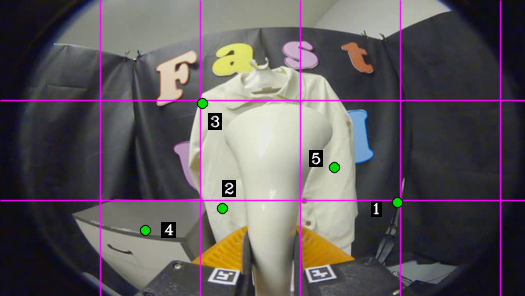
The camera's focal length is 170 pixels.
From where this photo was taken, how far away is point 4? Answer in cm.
26.9
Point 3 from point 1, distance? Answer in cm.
119.7
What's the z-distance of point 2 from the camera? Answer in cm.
38.8
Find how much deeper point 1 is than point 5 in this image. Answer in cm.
37.6
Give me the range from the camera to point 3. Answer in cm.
45.8
